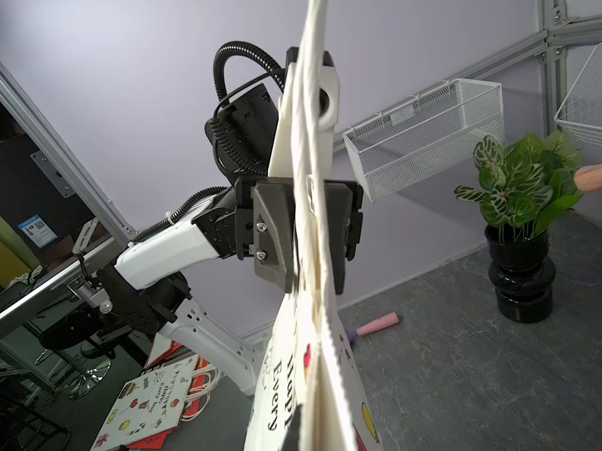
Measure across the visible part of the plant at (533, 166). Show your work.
Actual size: about 19.7 cm
Opposite edges: (481, 213), (568, 135)
Size in pixels = sqrt((568 - 481)^2 + (213 - 135)^2) = 117 px
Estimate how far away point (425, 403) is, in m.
0.544
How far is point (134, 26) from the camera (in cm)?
56.6
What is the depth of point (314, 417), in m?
0.065
